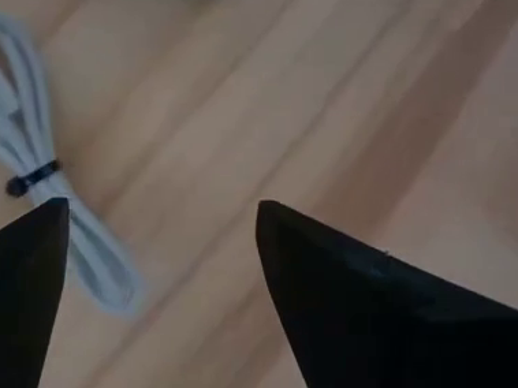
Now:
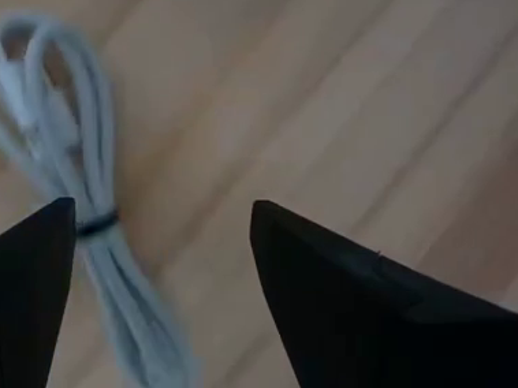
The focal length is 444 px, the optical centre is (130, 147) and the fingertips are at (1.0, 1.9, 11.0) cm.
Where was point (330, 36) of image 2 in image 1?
[224, 51]
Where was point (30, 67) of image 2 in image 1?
out of view
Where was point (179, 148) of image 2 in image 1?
[107, 128]
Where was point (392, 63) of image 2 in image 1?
[276, 72]
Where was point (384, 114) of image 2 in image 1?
[271, 110]
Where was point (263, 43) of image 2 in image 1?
[170, 54]
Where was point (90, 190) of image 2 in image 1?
[32, 146]
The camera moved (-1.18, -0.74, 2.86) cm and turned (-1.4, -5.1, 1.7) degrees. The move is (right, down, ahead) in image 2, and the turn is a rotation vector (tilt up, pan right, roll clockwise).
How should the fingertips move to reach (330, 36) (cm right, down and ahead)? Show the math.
Same point in image 1: (224, 51)
Lens distortion: small
Corrected for the turn = (224, 51) rotated by (1.4, 5.1, -1.7) degrees = (264, 34)
Parallax in x = 264 - 330 = -66 px
Pixels from centre = 264 - 130 = 134 px
Depth = (focal length · move right - pixels from centre · move ahead) / parallax = (444 · (-1.18) - 134 · 2.86) / (-66) = (-523.92 - 383.24) / (-66) = -907.16 / (-66) = 13.7 cm
Right of the camera = (x - centre x) · depth / focal length = (330 - 130) · 13.7 / 444 = 6.2 cm
Down from the camera = (y - centre y) · depth / focal length = (36 - 147) · 13.7 / 444 = -3.4 cm
Offset = (right, down, depth) - fingertips = (6.2, -3.4, 13.7) - (1.0, 1.9, 11.0) = (5.2, -5.3, 2.7) cm
Is that point where the fingertips would close? no
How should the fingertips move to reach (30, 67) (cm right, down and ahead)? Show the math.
Same point in image 1: out of view, so can't triangulate
Depth ≈ 11.9 cm
Right of the camera = (x - centre x) · depth / focal length = (30 - 130) · 11.9 / 444 = -2.7 cm
Down from the camera = (y - centre y) · depth / focal length = (67 - 147) · 11.9 / 444 = -2.1 cm
Offset = (right, down, depth) - fingertips = (-2.7, -2.1, 11.9) - (1.0, 1.9, 11.0) = (-3.7, -4.0, 0.9) cm
Is that point where the fingertips would close? no
